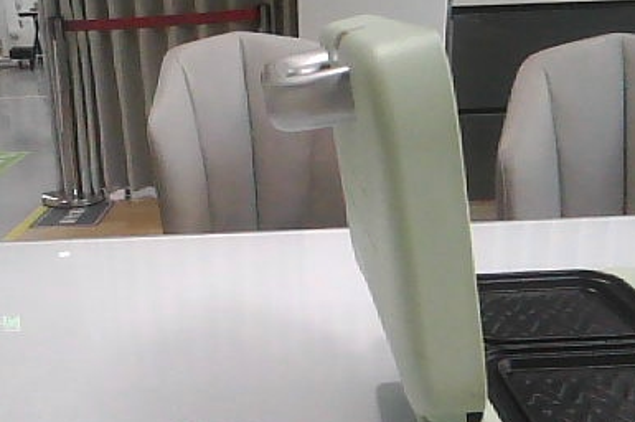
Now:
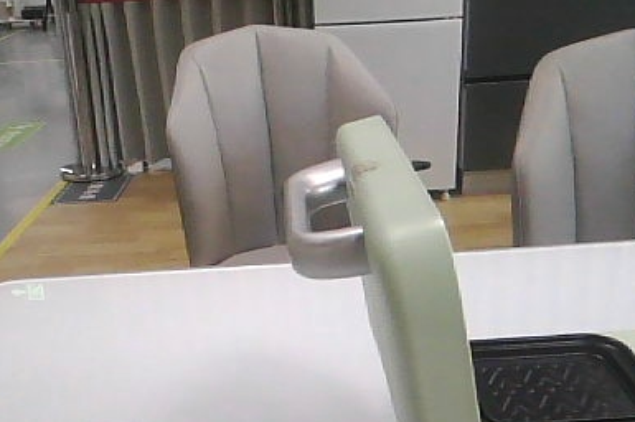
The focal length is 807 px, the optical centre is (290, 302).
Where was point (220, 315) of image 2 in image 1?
[195, 274]
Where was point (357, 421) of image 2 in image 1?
[337, 362]
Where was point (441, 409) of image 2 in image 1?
[430, 254]
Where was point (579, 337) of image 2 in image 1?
[571, 273]
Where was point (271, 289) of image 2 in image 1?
[249, 253]
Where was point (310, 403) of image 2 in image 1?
[288, 347]
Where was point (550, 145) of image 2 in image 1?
[534, 141]
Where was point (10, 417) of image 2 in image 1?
out of view
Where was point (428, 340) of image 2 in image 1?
[416, 168]
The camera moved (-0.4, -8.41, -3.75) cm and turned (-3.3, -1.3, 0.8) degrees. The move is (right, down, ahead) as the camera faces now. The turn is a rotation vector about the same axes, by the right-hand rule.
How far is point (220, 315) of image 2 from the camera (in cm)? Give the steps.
Match in image 1: (195, 274)
Lens distortion: small
Corrected for the turn = (195, 274) rotated by (3.3, 1.3, -0.8) degrees = (213, 229)
Parallax in y = 229 - 315 = -86 px
Pixels from centre = 229 - 302 = -73 px
Depth = (focal length * move down - pixels from centre * move ahead) / parallax = (807 * (-8.41) - (-73) * (-3.75)) / (-86) = (-6786.87 - 273.75) / (-86) = -7060.62 / (-86) = 82.1 cm
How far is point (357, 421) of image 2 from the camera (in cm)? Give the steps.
Match in image 1: (337, 362)
Lens distortion: small
Corrected for the turn = (337, 362) rotated by (3.3, 1.3, -0.8) degrees = (356, 315)
Parallax in y = 315 - 421 = -106 px
Pixels from centre = 315 - 302 = 13 px
Depth = (focal length * move down - pixels from centre * move ahead) / parallax = (807 * (-8.41) - 13 * (-3.75)) / (-106) = (-6786.87 - (-48.75)) / (-106) = -6738.12 / (-106) = 63.6 cm
